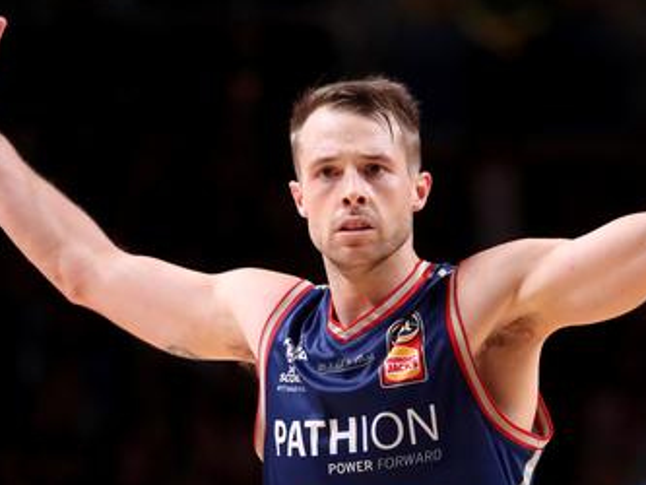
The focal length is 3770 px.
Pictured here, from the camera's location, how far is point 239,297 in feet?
33.4

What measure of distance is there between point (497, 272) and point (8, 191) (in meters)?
1.81

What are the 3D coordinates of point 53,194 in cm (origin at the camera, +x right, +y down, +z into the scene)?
(-76, -13, 1068)

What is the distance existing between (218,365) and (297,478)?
14131 mm

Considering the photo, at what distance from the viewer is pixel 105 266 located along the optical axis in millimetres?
10406

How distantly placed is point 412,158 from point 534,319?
0.73 metres

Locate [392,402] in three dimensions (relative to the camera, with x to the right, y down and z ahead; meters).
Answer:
(0.17, 0.39, 9.13)

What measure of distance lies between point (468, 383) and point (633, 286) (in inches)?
24.1

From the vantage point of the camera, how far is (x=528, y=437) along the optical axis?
9254 millimetres

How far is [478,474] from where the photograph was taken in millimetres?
9023

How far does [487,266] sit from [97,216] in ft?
50.5

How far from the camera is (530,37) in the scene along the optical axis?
1006 inches

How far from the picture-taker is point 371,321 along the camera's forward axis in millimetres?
9517

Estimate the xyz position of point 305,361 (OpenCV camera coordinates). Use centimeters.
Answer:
(-4, 30, 956)

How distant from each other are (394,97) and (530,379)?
2.95 feet

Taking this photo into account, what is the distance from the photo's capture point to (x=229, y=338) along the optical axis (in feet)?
33.5

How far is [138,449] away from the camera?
74.8 ft

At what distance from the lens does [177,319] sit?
10.3m
